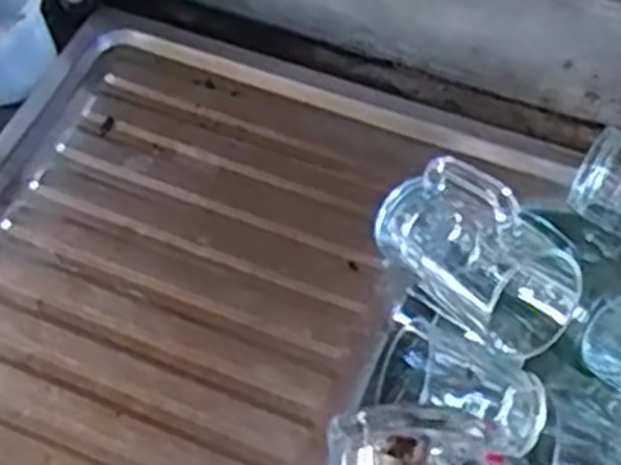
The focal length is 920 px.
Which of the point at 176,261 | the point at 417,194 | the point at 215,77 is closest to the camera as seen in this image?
the point at 417,194

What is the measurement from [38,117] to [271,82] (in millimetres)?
187

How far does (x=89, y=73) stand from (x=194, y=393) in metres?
0.298

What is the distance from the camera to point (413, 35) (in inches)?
28.07

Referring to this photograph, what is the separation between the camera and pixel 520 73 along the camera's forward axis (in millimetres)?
695

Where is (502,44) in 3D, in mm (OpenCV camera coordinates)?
(144, -141, 680)

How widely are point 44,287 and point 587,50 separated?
1.395 ft

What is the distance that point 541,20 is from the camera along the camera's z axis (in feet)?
2.120

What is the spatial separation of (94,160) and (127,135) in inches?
1.28

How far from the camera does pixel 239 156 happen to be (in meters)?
0.729

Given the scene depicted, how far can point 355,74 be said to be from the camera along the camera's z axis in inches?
29.41

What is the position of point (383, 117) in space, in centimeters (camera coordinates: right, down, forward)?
(5.8, -9.2, 73.1)

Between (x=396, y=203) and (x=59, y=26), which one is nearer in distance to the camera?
(x=396, y=203)

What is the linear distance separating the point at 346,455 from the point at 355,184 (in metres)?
0.363

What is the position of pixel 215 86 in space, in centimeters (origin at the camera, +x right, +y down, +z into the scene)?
(-7.8, -12.0, 75.9)

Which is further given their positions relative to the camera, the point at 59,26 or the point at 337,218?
the point at 59,26

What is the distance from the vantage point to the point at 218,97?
0.756 metres

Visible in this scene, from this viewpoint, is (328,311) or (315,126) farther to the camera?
(315,126)

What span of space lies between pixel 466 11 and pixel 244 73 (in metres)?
0.197

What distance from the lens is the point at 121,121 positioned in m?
0.737

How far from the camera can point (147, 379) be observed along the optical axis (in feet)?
2.046

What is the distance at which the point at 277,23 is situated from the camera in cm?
76.4

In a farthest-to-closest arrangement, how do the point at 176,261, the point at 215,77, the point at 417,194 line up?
the point at 215,77
the point at 176,261
the point at 417,194
